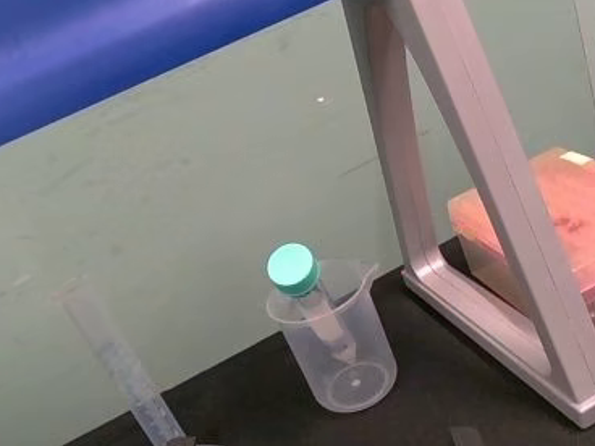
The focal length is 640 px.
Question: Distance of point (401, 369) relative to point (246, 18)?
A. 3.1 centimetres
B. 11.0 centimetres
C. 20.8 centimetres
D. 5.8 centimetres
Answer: C.

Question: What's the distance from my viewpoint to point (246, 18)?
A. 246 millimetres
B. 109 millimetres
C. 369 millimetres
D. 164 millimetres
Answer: A.

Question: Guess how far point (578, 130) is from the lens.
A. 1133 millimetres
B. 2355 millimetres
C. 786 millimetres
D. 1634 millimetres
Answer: C.

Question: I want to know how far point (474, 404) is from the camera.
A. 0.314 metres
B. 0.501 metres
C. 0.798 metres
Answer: A.

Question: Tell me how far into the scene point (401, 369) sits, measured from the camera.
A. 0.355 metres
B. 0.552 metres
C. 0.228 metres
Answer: A.

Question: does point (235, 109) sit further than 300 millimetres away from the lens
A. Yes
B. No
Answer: A.

